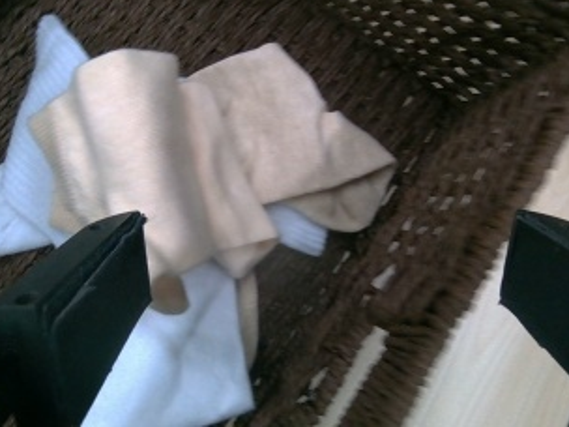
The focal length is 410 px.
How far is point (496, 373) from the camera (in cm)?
24.1
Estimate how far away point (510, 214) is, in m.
0.131
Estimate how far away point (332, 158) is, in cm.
21.1
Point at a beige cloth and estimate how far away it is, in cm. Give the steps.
Position in the image: (216, 143)
Endpoints: (54, 223), (323, 100)
Apparent size = √((323 − 54)² + (223 − 100)²) = 296 px
Actual size ≈ 14.3 cm
Distance = focal length × actual size ÷ apparent size = 410 × 14.3 ÷ 296 = 19.8 cm
